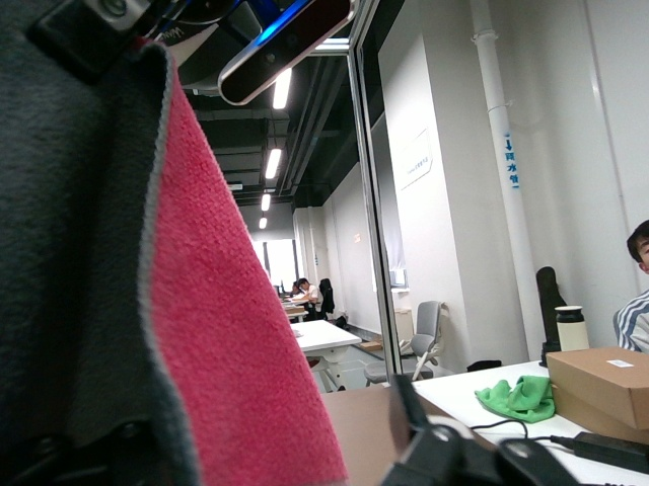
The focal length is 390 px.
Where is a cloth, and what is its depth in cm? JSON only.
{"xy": [528, 402], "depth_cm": 89.9}
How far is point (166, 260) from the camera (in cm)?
11.6
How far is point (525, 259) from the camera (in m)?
2.56
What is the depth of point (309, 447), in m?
0.15
